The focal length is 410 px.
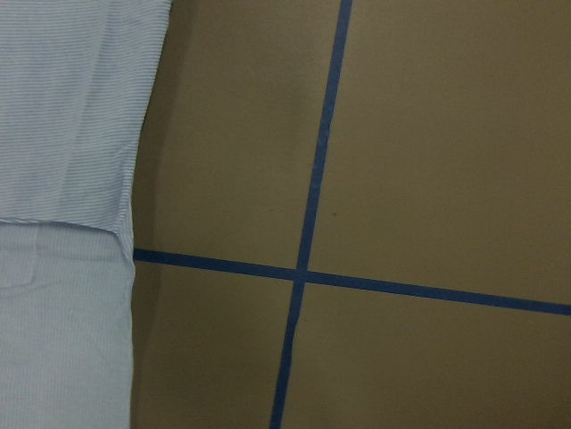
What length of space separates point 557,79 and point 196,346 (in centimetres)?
39.9

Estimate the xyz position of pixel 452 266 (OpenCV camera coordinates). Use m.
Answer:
(0.149, 0.048, 0.370)

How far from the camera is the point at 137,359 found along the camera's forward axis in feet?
1.12

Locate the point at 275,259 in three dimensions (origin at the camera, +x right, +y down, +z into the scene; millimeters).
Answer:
(-10, 40, 352)

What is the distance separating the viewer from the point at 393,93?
1.174 ft

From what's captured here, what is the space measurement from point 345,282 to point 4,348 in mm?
280

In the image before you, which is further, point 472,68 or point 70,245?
point 472,68

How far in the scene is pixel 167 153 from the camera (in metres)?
0.34

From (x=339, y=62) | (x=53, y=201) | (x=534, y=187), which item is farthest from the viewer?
(x=534, y=187)

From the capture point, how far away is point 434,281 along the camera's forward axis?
369 mm

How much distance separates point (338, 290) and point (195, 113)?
192mm

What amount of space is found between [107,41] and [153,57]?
0.125 feet

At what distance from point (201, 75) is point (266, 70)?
0.177ft

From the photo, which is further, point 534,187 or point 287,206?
point 534,187

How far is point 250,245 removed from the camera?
0.35m

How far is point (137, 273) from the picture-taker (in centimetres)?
34.0

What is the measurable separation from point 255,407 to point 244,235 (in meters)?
0.15

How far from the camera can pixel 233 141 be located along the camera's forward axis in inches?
13.56

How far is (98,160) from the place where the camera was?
32.3 cm

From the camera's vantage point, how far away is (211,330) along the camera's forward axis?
13.71 inches

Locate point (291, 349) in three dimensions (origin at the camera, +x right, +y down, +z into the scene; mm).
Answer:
(4, 118, 357)

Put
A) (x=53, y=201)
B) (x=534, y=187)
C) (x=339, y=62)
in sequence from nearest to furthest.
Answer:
(x=53, y=201)
(x=339, y=62)
(x=534, y=187)

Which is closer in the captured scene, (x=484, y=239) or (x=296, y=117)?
(x=296, y=117)
